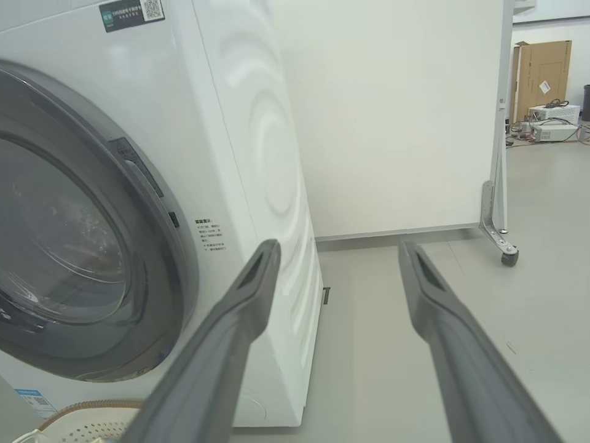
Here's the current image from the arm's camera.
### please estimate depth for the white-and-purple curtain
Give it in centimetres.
White-and-purple curtain not visible.

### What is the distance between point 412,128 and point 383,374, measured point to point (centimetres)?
67.7

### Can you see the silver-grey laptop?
No.

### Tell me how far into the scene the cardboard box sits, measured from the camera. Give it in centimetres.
223.6

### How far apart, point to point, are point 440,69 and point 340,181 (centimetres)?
41.0

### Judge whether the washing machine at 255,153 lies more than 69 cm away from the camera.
No.

